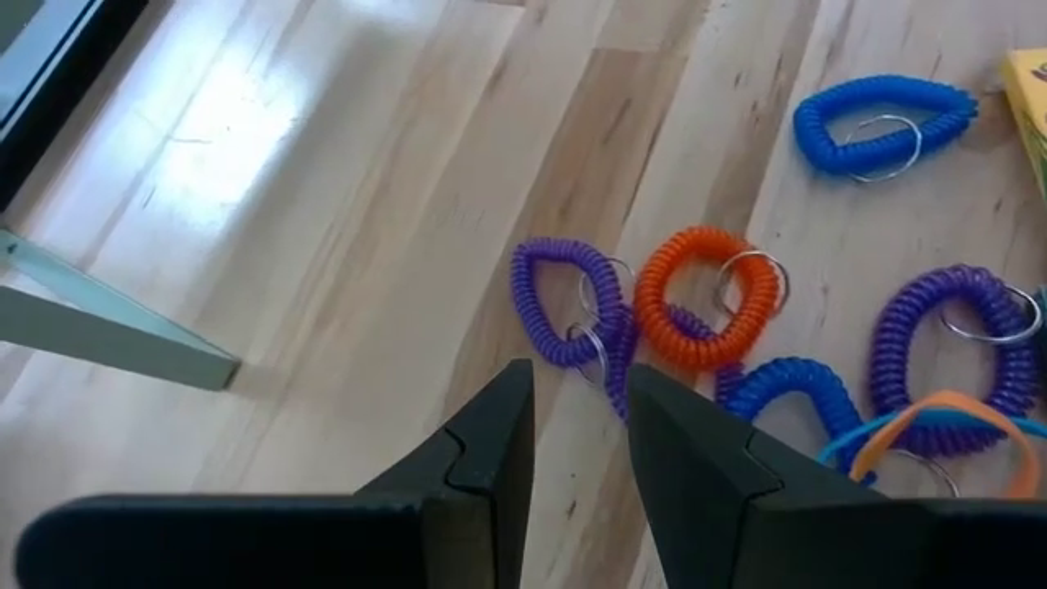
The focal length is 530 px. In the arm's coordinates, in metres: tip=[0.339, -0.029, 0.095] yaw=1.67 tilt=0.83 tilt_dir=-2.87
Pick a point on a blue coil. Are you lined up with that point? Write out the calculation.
Blue coil: at (862, 156)
Spot straight below the gripper: (600, 460)
Offset right in the image ~ 0.100 m
Offset up in the image ~ 0.097 m
Image right, in the arm's axes = (cos(yaw), sin(yaw)) = (cos(1.67), sin(1.67)) = (-0.099, 0.995)
Image up, in the arm's axes = (-sin(yaw), cos(yaw)) = (-0.995, -0.099)
Move = offset right * image right + offset up * image up = 0.100 * (-0.099, 0.995) + 0.097 * (-0.995, -0.099) = (-0.106, 0.090) m
Goal = tip + move = (0.339, -0.029) + (-0.106, 0.090) = (0.233, 0.061) m
Distance to move = sqrt((-0.106)**2 + 0.090**2) = 0.139 m
Lined up (within 0.02 m)? 0.139 >= 0.02, so no
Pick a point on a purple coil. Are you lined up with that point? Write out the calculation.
Purple coil: at (966, 283)
Spot straight below the gripper: (600, 460)
Offset right in the image ~ 0.118 m
Offset up in the image ~ 0.046 m
Image right, in the arm's axes = (cos(yaw), sin(yaw)) = (cos(1.67), sin(1.67)) = (-0.099, 0.995)
Image up, in the arm's axes = (-sin(yaw), cos(yaw)) = (-0.995, -0.099)
Move = offset right * image right + offset up * image up = 0.118 * (-0.099, 0.995) + 0.046 * (-0.995, -0.099) = (-0.057, 0.113) m
Goal = tip + move = (0.339, -0.029) + (-0.057, 0.113) = (0.282, 0.084) m
Distance to move = sqrt((-0.057)**2 + 0.113**2) = 0.127 m
Lined up (within 0.02 m)? 0.127 >= 0.02, so no
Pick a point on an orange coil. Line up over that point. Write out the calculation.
Orange coil: at (707, 244)
Spot straight below the gripper: (600, 460)
Offset right in the image ~ 0.044 m
Offset up in the image ~ 0.071 m
Image right, in the arm's axes = (cos(yaw), sin(yaw)) = (cos(1.67), sin(1.67)) = (-0.099, 0.995)
Image up, in the arm's axes = (-sin(yaw), cos(yaw)) = (-0.995, -0.099)
Move = offset right * image right + offset up * image up = 0.044 * (-0.099, 0.995) + 0.071 * (-0.995, -0.099) = (-0.075, 0.037) m
Goal = tip + move = (0.339, -0.029) + (-0.075, 0.037) = (0.264, 0.008) m
Distance to move = sqrt((-0.075)**2 + 0.037**2) = 0.084 m
Lined up before the move (within 0.02 m)? 0.084 >= 0.02, so no
